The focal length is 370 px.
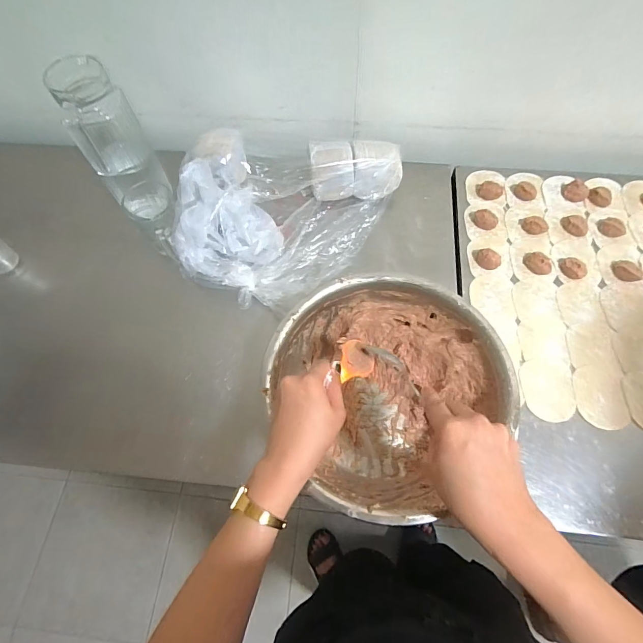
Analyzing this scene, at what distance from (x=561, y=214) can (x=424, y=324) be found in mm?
371

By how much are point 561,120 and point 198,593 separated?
91.4cm

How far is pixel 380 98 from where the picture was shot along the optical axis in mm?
692

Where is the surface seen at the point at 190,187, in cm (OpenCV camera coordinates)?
(-20.3, -20.8, 57.7)

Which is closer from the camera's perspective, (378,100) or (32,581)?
(378,100)

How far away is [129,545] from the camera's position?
1177mm

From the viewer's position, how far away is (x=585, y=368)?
54.8 cm

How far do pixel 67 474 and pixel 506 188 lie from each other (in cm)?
148.6

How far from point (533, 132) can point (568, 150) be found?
8.5cm

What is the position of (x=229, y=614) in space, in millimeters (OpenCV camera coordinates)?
(-72, 230, 292)

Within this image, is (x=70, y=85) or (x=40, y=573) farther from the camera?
(x=40, y=573)

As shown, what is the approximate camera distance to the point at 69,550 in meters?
1.168

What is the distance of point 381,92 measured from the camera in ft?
2.252

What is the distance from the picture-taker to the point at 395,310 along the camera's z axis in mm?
517

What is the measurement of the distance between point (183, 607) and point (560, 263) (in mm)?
675

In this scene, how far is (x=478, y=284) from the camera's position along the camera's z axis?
605 millimetres

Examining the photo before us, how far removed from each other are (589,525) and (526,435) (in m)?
0.121

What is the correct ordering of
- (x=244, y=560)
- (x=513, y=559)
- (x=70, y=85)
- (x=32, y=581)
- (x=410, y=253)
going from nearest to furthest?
(x=513, y=559)
(x=244, y=560)
(x=70, y=85)
(x=410, y=253)
(x=32, y=581)

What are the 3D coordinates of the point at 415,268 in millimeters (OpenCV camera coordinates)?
(163, -92, 647)

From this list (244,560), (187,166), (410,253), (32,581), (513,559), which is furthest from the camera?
(32,581)

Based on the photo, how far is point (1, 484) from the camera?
125.5 cm

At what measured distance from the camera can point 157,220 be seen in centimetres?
59.2

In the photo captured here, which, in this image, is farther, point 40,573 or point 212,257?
point 40,573
